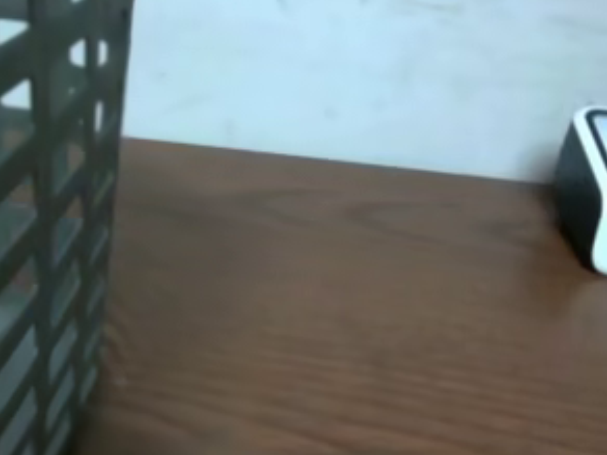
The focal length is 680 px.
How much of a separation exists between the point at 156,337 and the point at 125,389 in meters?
0.04

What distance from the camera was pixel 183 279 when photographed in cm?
42.5

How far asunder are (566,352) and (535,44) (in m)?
0.28

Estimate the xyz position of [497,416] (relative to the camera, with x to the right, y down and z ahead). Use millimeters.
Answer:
(101, 99, 353)

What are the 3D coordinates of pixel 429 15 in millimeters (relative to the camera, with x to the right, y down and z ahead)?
(100, -170, 556)

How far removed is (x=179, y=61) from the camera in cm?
57.4

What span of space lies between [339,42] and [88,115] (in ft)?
1.32

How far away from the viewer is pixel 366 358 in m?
0.38

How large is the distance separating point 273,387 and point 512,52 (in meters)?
0.37

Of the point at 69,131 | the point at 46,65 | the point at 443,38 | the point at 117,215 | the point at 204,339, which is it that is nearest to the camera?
the point at 46,65

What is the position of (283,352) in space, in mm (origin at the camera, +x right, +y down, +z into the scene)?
(-12, 70, 376)

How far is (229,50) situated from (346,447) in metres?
0.36

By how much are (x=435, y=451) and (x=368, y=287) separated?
137 mm

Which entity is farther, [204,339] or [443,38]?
[443,38]

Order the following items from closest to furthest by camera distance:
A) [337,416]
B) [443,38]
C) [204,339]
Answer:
[337,416]
[204,339]
[443,38]

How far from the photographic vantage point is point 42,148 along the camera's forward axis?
16.2 centimetres

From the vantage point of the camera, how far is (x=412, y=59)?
573 mm

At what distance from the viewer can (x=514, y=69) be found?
0.58m

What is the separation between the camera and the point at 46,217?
0.17 meters

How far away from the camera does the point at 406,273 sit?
1.516 ft

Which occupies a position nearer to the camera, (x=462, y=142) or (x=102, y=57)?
(x=102, y=57)

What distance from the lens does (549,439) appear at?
34.3 centimetres

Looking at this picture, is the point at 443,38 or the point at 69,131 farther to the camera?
the point at 443,38
